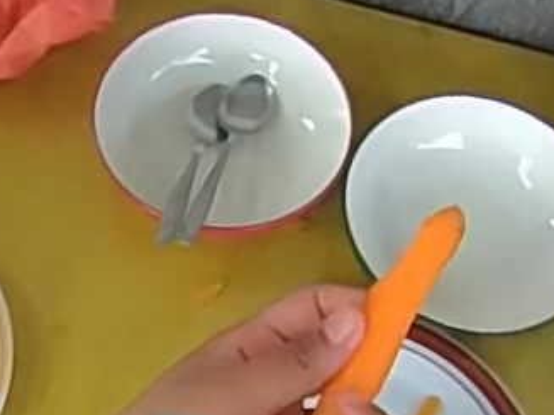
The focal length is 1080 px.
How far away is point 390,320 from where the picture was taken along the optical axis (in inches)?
14.98

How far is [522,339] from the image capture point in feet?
2.353

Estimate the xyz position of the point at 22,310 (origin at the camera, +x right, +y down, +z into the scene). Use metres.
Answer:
(-0.169, 0.069, 0.713)

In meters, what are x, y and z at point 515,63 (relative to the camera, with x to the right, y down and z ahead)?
(0.185, -0.111, 0.849)

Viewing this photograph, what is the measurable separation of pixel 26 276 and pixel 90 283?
4.4 cm

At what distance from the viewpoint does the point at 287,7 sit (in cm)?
84.8

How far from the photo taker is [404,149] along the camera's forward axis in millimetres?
730

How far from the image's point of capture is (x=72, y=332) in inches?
27.88

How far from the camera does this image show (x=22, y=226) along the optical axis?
29.44 inches

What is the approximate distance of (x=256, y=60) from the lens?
0.745m

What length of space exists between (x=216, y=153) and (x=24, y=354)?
187 millimetres

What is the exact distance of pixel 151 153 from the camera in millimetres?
745

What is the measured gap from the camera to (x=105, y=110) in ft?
2.393

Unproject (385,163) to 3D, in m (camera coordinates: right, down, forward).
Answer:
(0.072, -0.029, 0.728)
